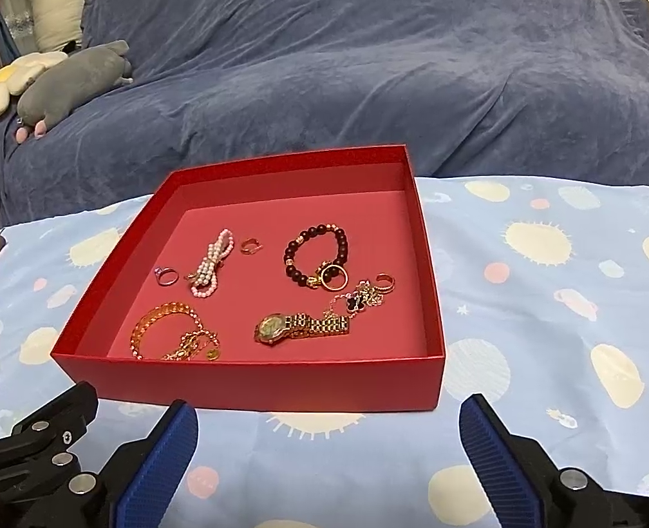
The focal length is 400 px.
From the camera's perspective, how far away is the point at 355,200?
378 millimetres

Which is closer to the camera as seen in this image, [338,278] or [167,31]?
[338,278]

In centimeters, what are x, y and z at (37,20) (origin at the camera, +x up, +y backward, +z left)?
(116.8, -121.6, 132.4)

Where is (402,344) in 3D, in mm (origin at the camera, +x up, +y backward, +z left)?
(-50, -242, -49)

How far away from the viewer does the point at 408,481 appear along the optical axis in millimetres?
176

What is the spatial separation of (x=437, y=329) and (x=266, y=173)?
0.838ft

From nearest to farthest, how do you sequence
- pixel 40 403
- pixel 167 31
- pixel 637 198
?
pixel 40 403 < pixel 637 198 < pixel 167 31

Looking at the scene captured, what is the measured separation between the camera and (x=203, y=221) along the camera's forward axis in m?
0.39

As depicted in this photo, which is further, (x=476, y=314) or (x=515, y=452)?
(x=476, y=314)

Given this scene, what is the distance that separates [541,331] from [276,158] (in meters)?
0.28

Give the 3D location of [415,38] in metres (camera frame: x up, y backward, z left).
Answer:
(0.627, -0.951, -0.249)

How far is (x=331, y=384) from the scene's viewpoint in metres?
0.19

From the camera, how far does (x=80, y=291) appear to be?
0.33 m

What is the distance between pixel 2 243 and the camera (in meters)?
0.45

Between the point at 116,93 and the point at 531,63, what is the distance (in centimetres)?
116.5

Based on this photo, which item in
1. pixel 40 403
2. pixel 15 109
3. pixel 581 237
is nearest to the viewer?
pixel 40 403

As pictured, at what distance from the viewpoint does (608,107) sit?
2.200ft

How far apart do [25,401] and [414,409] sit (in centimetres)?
29.1

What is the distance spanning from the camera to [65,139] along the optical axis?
878mm

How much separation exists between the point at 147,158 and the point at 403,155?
2.371ft

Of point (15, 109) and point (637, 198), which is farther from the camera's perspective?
point (15, 109)

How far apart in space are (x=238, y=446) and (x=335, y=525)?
7.2 centimetres

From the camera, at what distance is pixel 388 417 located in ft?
0.68
